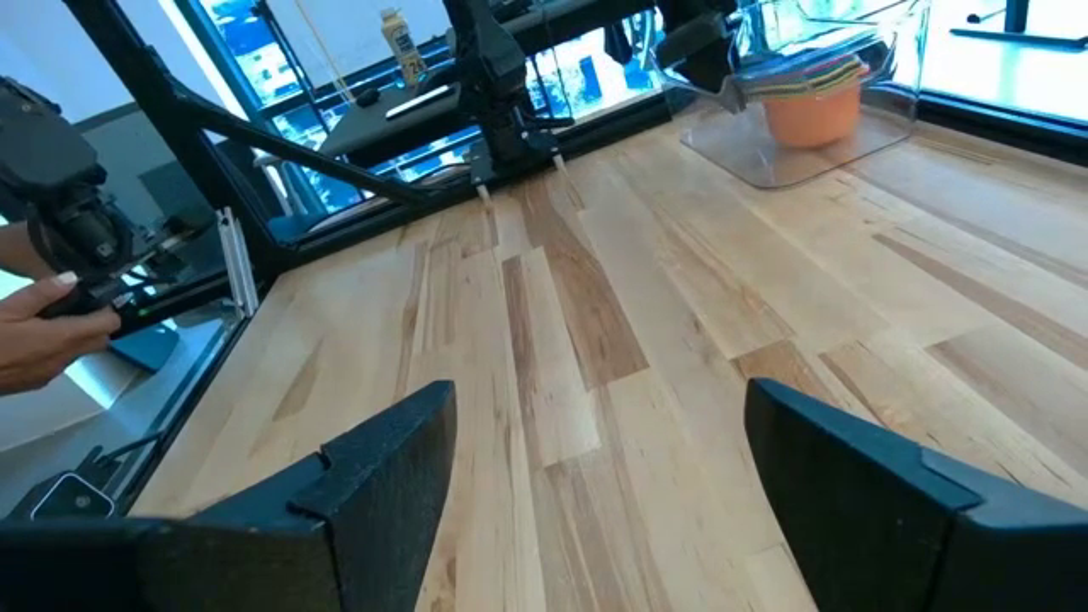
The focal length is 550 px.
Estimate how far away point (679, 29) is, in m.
0.451
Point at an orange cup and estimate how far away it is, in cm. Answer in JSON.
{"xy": [813, 119], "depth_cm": 47.7}
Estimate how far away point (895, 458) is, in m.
0.071
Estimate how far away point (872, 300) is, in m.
0.333
